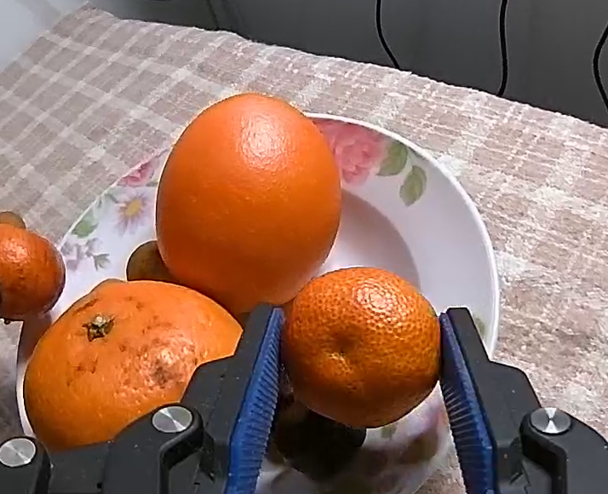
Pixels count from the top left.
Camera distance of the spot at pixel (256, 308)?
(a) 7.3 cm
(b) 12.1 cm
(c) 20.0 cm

b

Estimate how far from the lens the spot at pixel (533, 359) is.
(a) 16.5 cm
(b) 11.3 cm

a

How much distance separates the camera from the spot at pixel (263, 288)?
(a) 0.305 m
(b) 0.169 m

b

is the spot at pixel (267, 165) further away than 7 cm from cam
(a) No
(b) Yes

b

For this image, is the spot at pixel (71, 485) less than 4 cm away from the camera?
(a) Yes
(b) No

b

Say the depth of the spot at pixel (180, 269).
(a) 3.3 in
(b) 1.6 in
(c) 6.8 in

c

